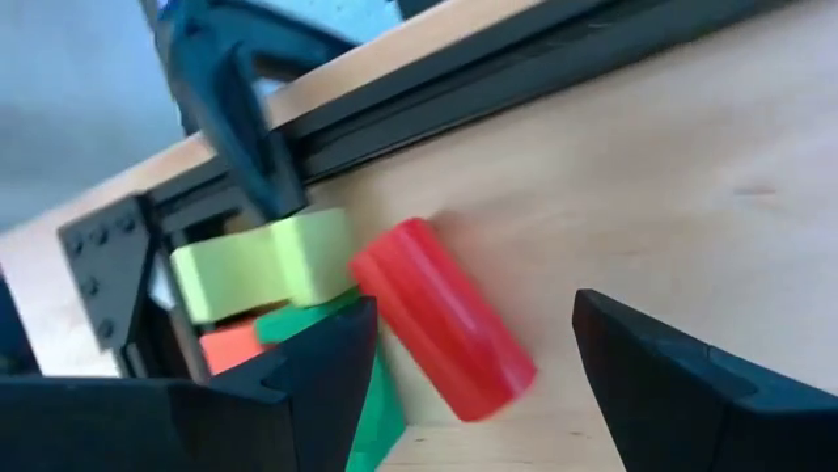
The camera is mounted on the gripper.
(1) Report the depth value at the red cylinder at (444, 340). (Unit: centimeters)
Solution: Around 12.5 cm.
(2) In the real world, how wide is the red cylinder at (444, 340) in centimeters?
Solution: Around 2.9 cm.
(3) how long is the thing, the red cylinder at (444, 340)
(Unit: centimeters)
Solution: Around 6.2 cm.
